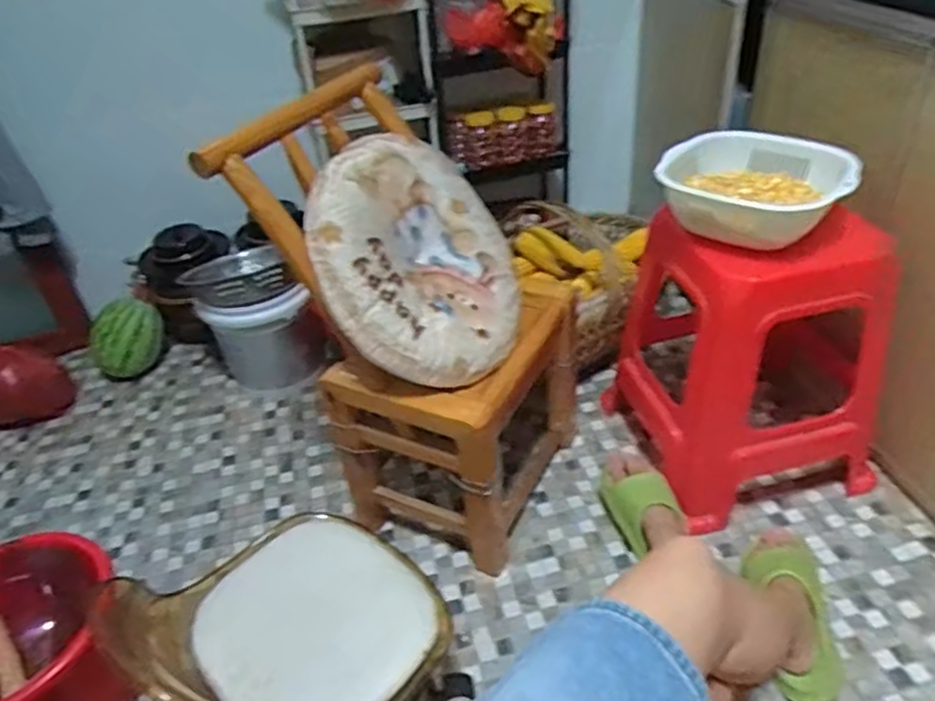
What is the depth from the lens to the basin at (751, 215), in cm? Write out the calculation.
Edge pixels: (659, 159), (854, 192)
Actual size across the view: about 30.6 cm
Apparent size = sqrt((854 - 659)^2 + (192 - 159)^2) = 198 px
Focal length: about 690 px
Depth = focal length * actual size / apparent size = 690 * 30.6 / 198 = 106.6 cm
